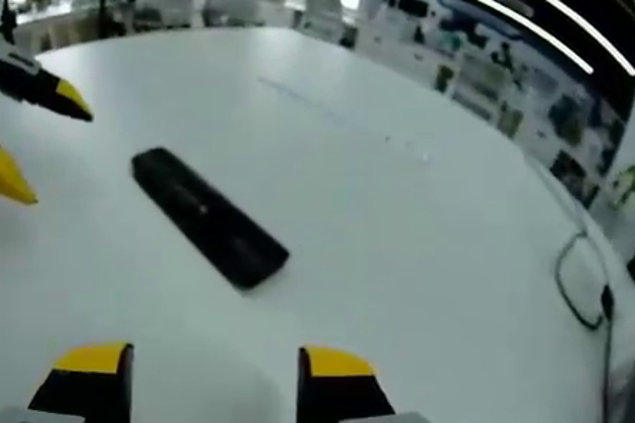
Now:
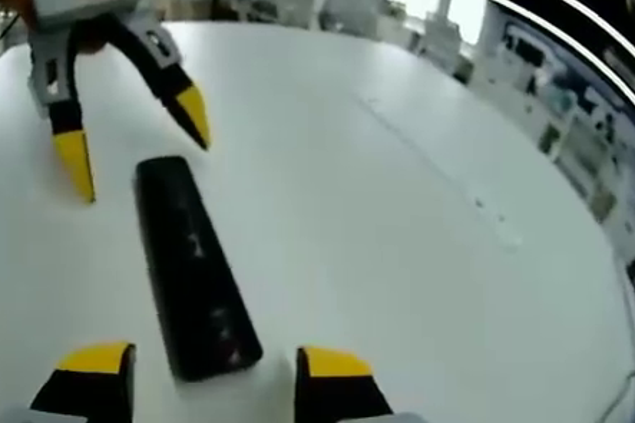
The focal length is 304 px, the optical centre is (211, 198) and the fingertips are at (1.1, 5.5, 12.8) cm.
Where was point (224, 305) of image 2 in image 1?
[240, 236]
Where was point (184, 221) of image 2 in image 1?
[183, 190]
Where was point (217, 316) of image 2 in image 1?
[238, 243]
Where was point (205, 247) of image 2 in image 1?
[207, 203]
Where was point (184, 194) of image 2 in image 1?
[173, 172]
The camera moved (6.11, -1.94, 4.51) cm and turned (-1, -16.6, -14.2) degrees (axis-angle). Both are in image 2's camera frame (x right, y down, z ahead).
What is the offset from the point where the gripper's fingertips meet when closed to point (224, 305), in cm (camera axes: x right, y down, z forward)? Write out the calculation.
Match in image 1: (240, 236)
Lens distortion: small
Without the rotation = (240, 236) rotated by (1, 16.6, 14.2) degrees = (322, 251)
Shift in x = 322 − 224 = 98 px
Pixels from centre = 322 − 211 = 111 px
Depth = (focal length × move right − pixels from centre × move ahead) ÷ shift = (304 × 6.11 − 111 × 4.51) ÷ 98 = (1857.44 − 500.61) ÷ 98 = 1356.83 ÷ 98 = 13.8 cm
Right of the camera ≈ 0.6 cm
Down from the camera ≈ 5.1 cm
From the fingertips = (right, down, depth) − fingertips = (0.6, 5.1, 13.8) − (1.1, 5.5, 12.8) = (-0.5, -0.4, 1.0) cm
If I closed now, would that point be between the fingertips? maybe
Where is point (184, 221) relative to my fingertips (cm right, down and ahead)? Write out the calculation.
Match in image 1: (183, 190)
Lens distortion: small
Without the rotation = (183, 190) rotated by (1, 16.6, 14.2) degrees = (275, 189)
Shift in x = 275 − 184 = 91 px
Pixels from centre = 275 − 211 = 64 px
Depth = (focal length × move right − pixels from centre × move ahead) ÷ shift = (304 × 6.11 − 64 × 4.51) ÷ 91 = (1857.44 − 288.64) ÷ 91 = 1568.8 ÷ 91 = 17.2 cm
Right of the camera = (x − centre x) × depth ÷ focal length = (184 − 211) × 17.2 ÷ 304 = -1.5 cm
Down from the camera = (y − centre y) × depth ÷ focal length = (221 − 198) × 17.2 ÷ 304 = 1.3 cm
From the fingertips = (right, down, depth) − fingertips = (-1.5, 1.3, 17.2) − (1.1, 5.5, 12.8) = (-2.6, -4.2, 4.4) cm
If I closed now, would that point be between the fingertips? no
